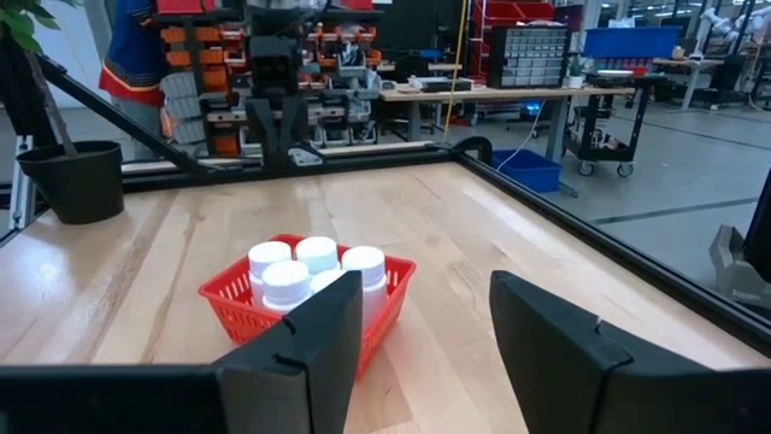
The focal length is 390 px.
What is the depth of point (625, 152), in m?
3.146
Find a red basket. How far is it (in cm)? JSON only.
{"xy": [247, 320], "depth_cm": 30.1}
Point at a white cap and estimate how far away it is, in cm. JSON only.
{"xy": [271, 252], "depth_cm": 33.4}
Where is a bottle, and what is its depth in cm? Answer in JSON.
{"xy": [317, 247], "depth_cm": 34.2}
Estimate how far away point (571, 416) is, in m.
0.067
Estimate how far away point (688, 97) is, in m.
4.945
